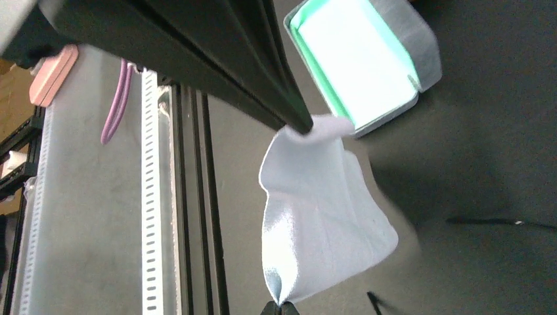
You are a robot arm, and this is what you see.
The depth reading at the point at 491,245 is nineteen centimetres.
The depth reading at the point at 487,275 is nineteen centimetres.
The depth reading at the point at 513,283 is eighteen centimetres.
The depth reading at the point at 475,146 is twenty-one centimetres.
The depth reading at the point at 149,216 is thirty-eight centimetres.
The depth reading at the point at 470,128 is twenty-one centimetres.
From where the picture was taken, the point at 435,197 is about twenty-one centimetres away.
